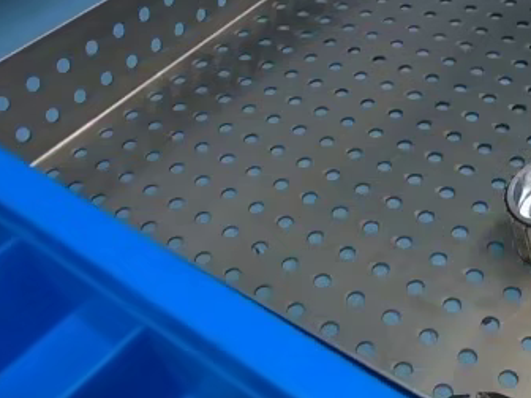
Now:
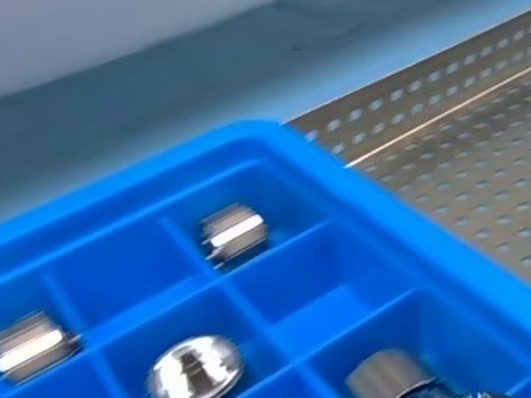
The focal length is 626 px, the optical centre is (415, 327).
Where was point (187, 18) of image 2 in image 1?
out of view
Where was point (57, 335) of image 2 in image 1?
out of view
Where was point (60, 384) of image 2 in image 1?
out of view
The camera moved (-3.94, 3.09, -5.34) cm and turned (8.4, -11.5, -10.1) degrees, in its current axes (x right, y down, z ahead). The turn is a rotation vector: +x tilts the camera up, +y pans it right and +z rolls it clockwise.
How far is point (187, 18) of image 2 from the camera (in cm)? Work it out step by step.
Match in image 1: out of view, so can't triangulate
Depth by eye: about 46.7 cm
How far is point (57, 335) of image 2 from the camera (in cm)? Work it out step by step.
Match in image 1: out of view, so can't triangulate
Depth by eye: about 23.0 cm
